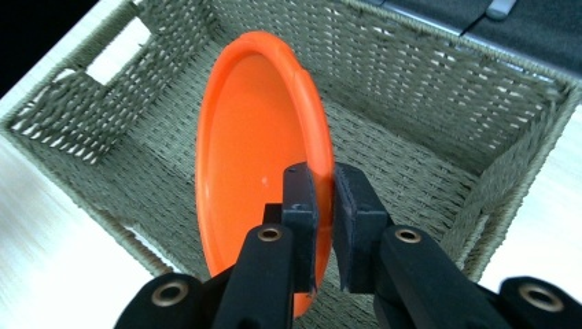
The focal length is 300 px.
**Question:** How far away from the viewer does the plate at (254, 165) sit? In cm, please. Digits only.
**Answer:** 19.7

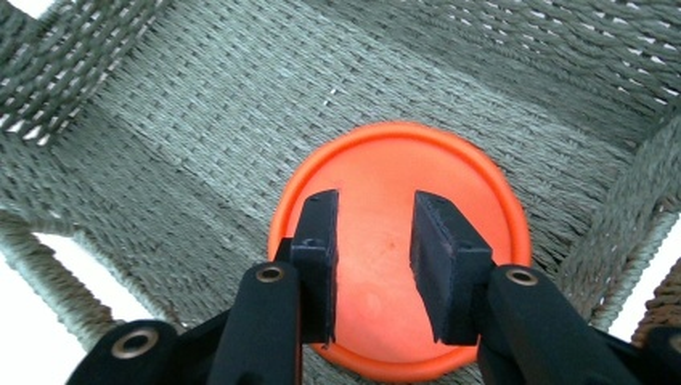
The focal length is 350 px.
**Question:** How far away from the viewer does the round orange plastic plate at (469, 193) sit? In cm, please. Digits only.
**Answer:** 21.0

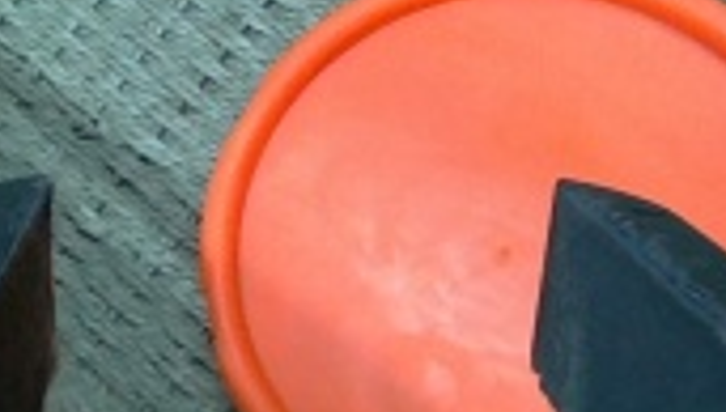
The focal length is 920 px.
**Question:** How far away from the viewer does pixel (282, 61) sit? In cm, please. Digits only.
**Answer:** 24.6

